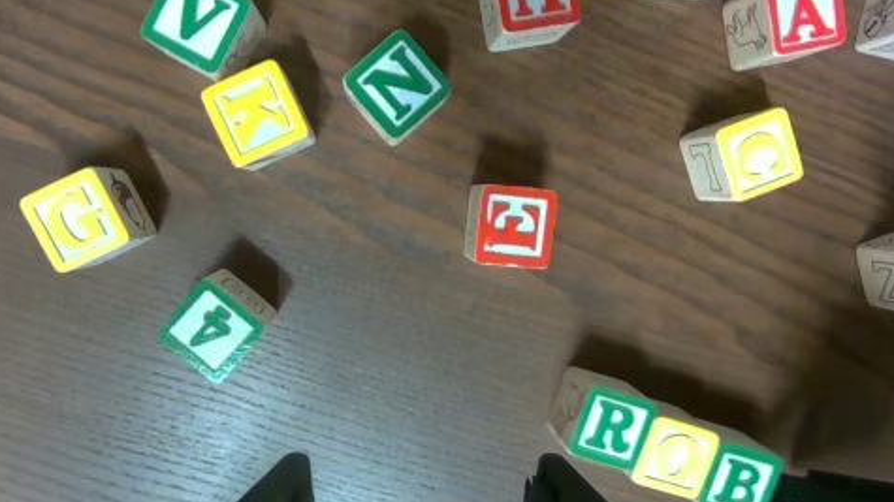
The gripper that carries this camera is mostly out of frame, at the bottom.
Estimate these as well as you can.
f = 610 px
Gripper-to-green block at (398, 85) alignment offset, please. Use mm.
Left by 7 millimeters, then up by 36 millimeters.
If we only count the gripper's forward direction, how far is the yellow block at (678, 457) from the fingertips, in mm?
119 millimeters.
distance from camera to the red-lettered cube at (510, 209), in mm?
232 millimeters.
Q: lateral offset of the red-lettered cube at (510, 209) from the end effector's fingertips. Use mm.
Right by 36 millimeters.
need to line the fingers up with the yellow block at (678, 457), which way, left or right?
Right.
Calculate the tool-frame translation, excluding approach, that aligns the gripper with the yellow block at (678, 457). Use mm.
Right by 107 millimeters, then down by 105 millimeters.
